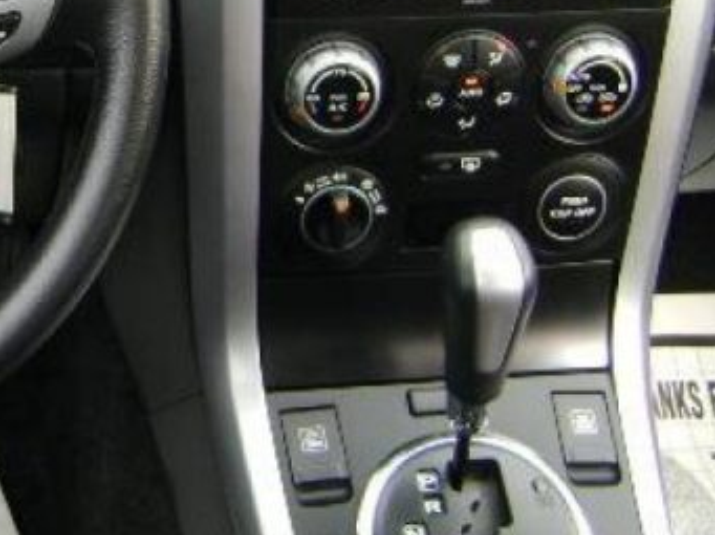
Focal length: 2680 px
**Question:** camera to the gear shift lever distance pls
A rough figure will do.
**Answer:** 129 cm

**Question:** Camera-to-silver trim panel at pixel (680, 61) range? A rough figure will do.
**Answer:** 139 cm

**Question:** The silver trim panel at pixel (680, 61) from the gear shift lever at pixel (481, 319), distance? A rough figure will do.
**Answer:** 21 cm

